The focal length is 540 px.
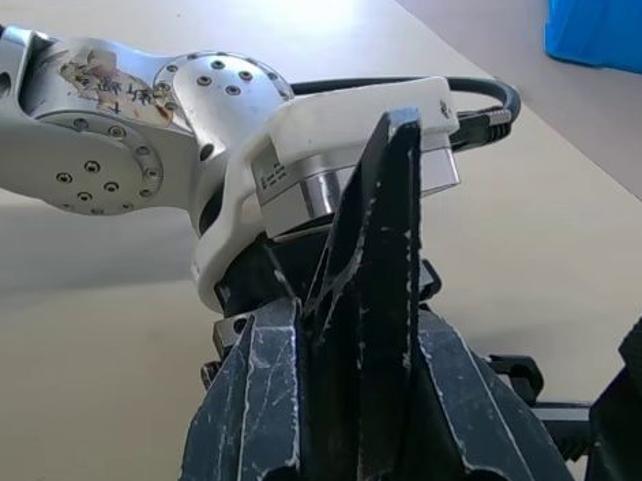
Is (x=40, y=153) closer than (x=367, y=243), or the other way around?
(x=367, y=243)

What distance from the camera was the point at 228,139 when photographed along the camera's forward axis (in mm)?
184

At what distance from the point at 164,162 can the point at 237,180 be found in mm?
60

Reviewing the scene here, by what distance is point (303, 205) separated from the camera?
0.398 ft

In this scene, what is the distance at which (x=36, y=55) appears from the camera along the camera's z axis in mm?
187

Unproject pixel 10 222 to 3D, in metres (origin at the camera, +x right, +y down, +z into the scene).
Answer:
(-0.146, -0.008, 0.245)

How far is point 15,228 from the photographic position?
0.243 metres

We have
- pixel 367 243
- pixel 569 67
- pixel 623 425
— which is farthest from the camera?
pixel 569 67

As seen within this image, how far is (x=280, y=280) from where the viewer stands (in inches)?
6.19

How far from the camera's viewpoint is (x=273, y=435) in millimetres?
59

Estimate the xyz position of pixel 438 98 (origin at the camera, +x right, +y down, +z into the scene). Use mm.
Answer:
(27, -33, 126)

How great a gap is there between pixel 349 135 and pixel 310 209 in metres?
0.018

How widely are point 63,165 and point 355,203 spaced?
0.146 m

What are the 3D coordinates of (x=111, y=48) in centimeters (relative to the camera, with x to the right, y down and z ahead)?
(-7.6, -7.0, 19.2)

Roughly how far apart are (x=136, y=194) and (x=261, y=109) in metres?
0.056

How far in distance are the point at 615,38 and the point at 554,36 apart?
0.048m

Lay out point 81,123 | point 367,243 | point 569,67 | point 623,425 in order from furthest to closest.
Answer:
point 569,67, point 81,123, point 623,425, point 367,243

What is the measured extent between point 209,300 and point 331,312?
119mm

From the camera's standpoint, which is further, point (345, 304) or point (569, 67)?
point (569, 67)

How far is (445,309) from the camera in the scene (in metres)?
0.220

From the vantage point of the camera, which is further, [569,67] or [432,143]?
[569,67]

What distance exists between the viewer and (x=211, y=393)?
66mm

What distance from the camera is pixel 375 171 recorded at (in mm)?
67
